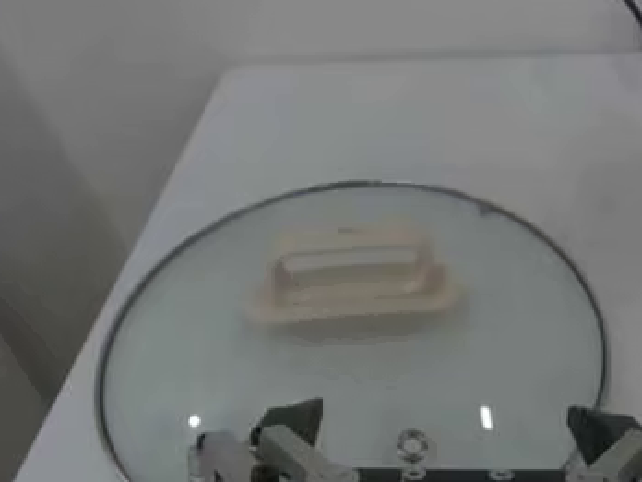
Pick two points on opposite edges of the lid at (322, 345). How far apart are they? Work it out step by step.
Actual span ≈ 27.8 cm
Opposite edges: (97, 383), (592, 301)
Apparent span = √((592 − 97)² + (383 − 301)²) = 502 px
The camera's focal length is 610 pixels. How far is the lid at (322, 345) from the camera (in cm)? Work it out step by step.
Depth = focal length × actual span / apparent span = 610 × 27.8 / 502 = 33.8 cm
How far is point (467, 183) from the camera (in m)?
0.455
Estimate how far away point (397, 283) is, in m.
0.322
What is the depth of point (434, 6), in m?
0.593
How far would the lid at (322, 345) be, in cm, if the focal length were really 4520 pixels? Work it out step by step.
Depth = focal length × actual span / apparent span = 4520 × 27.8 / 502 = 250.3 cm
